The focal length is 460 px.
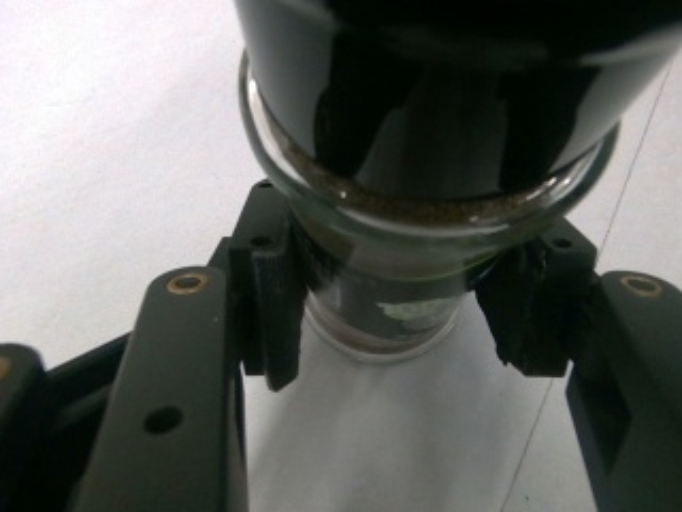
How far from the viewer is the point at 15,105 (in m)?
0.148

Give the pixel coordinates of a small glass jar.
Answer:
(386, 321)

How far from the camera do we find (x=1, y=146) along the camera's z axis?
143 mm

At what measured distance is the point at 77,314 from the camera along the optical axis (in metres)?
0.123

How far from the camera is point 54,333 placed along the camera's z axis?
0.121 m

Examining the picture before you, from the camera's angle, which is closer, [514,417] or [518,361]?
[518,361]

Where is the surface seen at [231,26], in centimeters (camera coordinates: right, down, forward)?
(-3.7, -7.9, 15.9)

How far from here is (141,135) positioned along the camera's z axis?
0.143m

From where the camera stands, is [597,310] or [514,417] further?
[514,417]

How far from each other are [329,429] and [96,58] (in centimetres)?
13.9

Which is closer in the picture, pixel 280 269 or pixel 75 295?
pixel 280 269

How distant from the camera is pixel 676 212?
13.0 centimetres

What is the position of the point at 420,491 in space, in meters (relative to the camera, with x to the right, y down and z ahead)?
(0.018, 0.054, 0.105)

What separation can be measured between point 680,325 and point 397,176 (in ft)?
0.113

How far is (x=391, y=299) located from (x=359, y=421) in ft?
0.182

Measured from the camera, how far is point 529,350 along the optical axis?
66 millimetres

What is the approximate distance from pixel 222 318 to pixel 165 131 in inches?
4.39

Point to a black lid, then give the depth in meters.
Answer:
(440,73), 0.029 meters

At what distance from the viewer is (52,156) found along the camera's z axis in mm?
141
